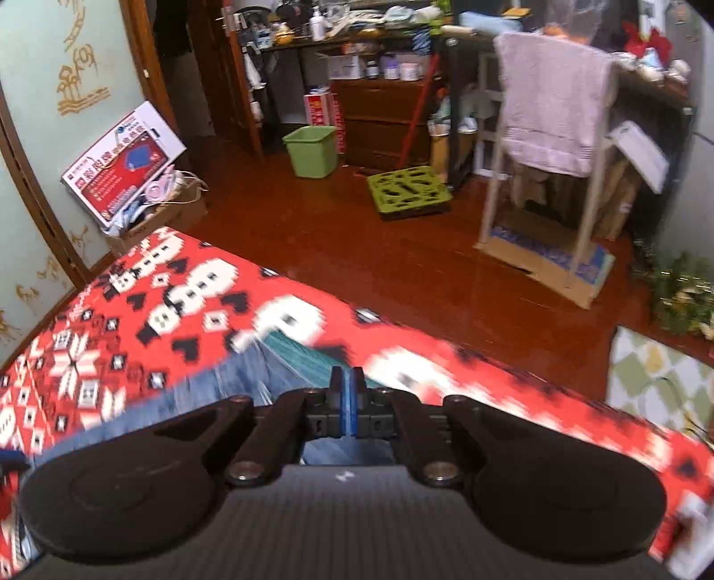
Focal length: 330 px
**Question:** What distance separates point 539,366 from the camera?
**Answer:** It's 800 mm away.

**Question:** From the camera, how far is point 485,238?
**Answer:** It's 1144 mm away.

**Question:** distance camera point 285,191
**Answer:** Maybe 1637 mm.

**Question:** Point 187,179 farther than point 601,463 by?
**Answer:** Estimated 1368 mm.

